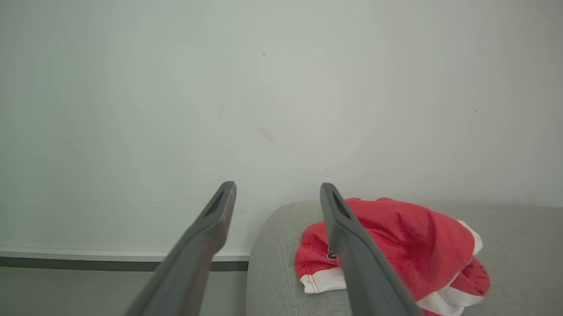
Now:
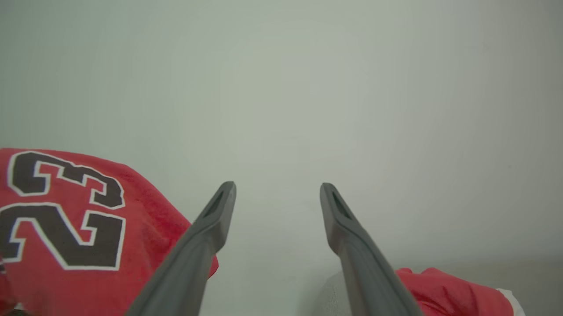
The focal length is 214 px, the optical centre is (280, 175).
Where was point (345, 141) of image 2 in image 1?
[310, 55]
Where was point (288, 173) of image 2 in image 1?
[236, 88]
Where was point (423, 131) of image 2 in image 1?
[397, 57]
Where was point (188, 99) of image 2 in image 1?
out of view
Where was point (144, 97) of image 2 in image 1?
out of view
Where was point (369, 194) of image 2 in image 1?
[327, 126]
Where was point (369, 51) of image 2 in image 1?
out of view
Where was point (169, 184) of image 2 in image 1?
[73, 85]
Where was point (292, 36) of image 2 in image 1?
out of view
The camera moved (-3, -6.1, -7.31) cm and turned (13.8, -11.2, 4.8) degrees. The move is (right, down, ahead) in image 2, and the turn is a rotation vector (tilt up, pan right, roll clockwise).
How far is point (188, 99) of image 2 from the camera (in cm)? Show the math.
Same point in image 1: out of view, so can't triangulate
Estimated depth ≈ 53.0 cm
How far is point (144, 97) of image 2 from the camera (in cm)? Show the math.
Same point in image 1: out of view, so can't triangulate
Estimated depth ≈ 53.1 cm
